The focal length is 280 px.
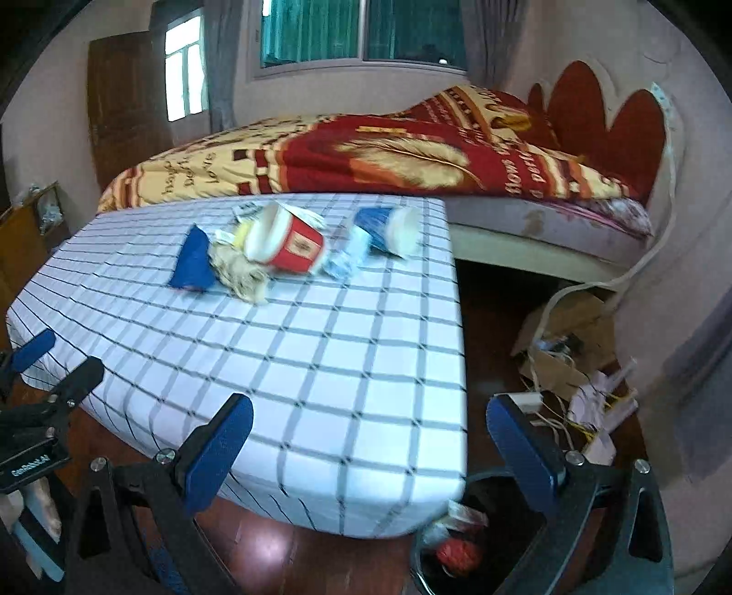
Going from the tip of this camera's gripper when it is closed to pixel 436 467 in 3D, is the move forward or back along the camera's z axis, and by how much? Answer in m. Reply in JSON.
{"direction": "forward", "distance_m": 0.043}

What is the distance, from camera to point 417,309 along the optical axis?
0.293 metres

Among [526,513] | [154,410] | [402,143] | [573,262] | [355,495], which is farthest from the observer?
[573,262]

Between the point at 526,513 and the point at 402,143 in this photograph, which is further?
the point at 402,143

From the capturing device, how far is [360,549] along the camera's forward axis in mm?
423

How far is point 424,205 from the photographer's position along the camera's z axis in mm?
517

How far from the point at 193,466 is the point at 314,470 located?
0.431 ft

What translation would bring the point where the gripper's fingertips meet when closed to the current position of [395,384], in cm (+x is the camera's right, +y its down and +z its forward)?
(2.1, 1.9, 9.6)

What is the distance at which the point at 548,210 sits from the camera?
543mm

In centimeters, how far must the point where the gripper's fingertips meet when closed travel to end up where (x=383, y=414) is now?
8.6

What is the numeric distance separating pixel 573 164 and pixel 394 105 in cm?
151.9

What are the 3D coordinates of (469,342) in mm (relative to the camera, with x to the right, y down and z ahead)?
(315, 82, 838)

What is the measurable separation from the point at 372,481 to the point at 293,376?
0.109 metres

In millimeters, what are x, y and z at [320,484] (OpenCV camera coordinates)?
(-34, 120, 172)

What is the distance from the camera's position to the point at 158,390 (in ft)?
0.684

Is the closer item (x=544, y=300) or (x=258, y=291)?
(x=258, y=291)

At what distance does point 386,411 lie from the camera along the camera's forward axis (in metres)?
0.207

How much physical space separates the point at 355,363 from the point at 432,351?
0.071 metres

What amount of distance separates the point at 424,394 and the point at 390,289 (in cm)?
13.8

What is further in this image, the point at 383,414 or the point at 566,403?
the point at 566,403

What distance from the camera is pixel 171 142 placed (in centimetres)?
193.4

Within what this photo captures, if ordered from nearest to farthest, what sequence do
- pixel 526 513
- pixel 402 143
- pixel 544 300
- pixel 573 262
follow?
pixel 526 513 → pixel 402 143 → pixel 573 262 → pixel 544 300

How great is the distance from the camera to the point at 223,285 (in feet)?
1.074

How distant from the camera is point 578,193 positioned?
500mm

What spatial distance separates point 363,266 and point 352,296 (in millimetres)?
62

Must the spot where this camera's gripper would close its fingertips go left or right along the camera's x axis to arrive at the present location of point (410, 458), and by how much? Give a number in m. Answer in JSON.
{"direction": "right", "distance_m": 0.028}

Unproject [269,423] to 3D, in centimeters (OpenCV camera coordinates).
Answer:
(-7.7, 8.3, 19.6)
